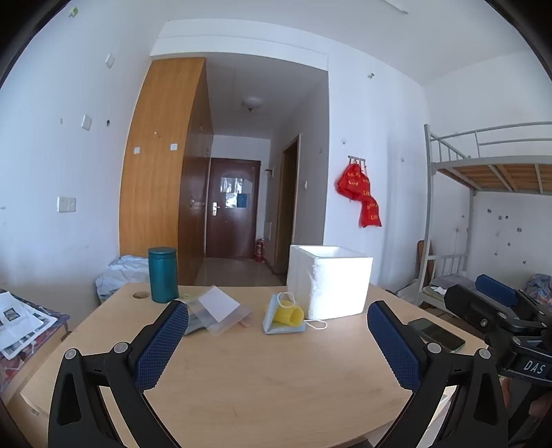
depth to the point at [225, 169]: 401 centimetres.
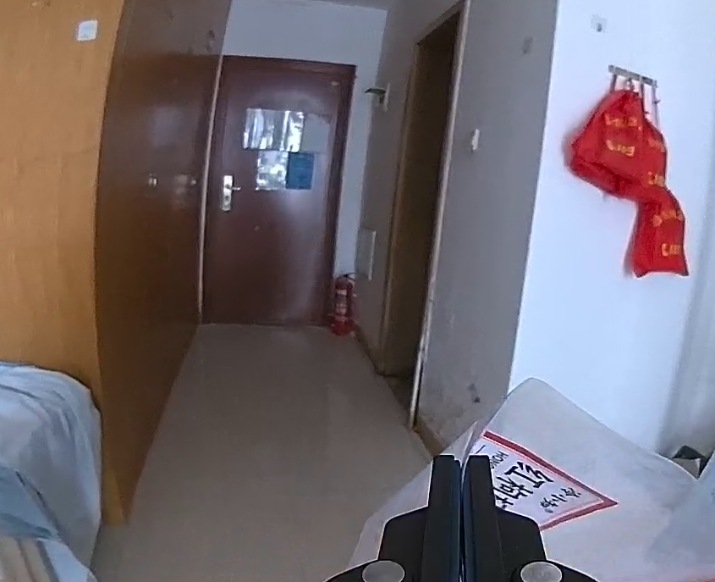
depth to the point at [177, 151]: 252 centimetres.
